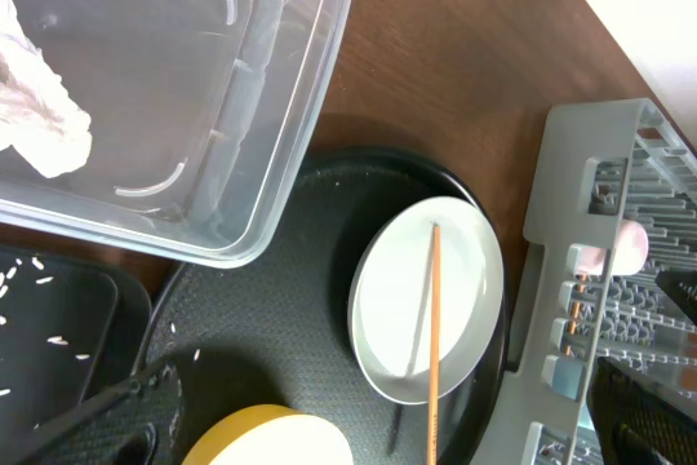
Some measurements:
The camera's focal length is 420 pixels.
The camera is separated from the white tissue located at (30, 118) by 16 centimetres.
Ignoring sideways offset, the plate located at (389, 310) is ahead of the fingertips along the approach axis by 23 centimetres.
Horizontally, the white tissue located at (30, 118) is offset from the gripper to the left.
